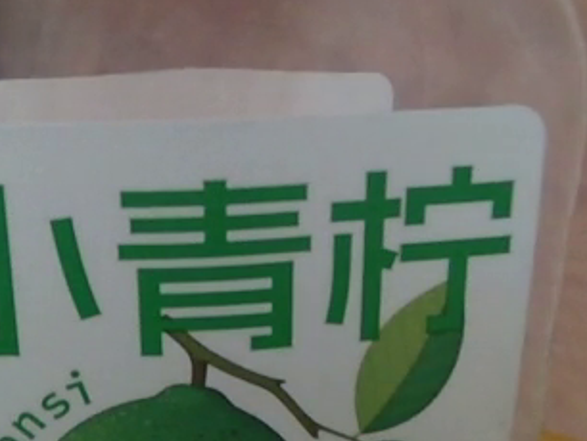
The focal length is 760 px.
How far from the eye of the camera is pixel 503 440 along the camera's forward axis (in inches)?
2.73

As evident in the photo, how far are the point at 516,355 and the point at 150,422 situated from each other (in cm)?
3.1

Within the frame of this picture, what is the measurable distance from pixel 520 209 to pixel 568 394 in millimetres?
114

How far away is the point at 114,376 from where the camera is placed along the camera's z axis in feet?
0.194

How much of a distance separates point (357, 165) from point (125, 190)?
0.058ft

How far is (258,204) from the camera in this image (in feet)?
0.188

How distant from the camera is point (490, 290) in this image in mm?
64

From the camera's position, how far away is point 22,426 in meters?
0.059

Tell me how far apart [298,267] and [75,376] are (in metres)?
0.019

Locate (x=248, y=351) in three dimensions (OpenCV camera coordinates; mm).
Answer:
(-4, 10, 61)

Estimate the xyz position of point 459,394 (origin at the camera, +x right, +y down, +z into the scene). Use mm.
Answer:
(14, 15, 66)

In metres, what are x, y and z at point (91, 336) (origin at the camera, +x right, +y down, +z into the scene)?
(-0.016, 0.009, 0.058)

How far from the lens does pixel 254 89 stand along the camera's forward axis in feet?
0.183

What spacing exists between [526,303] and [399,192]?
16 millimetres

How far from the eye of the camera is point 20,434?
59 mm

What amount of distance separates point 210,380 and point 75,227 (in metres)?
0.017

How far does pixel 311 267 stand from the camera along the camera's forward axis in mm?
60

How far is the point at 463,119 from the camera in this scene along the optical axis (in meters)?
0.059
